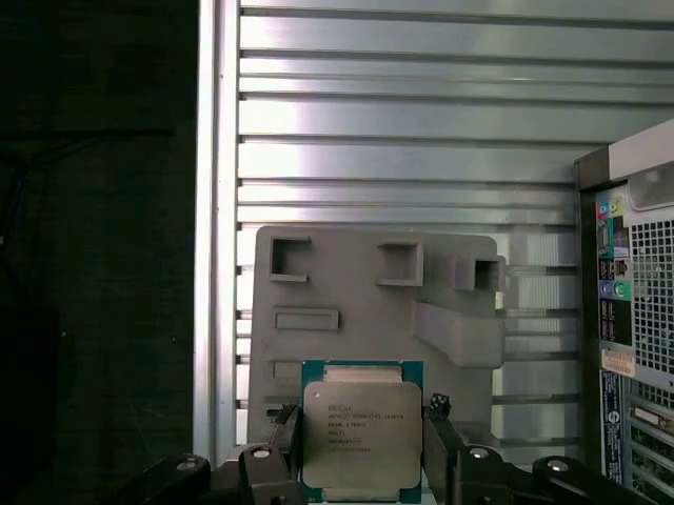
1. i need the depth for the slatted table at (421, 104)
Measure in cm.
38.6
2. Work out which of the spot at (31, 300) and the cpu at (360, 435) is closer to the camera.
cpu at (360, 435)
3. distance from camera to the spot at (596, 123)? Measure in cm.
39.3
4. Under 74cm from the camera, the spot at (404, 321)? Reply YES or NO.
YES
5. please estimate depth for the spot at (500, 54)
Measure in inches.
15.4
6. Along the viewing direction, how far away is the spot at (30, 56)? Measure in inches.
47.0
